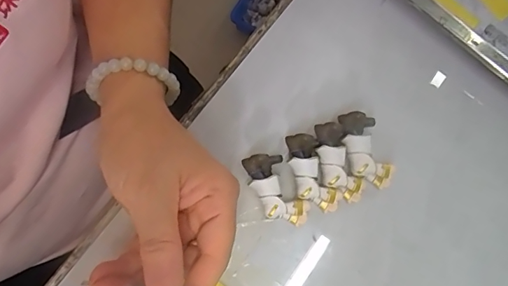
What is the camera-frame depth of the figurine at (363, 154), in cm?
26.7
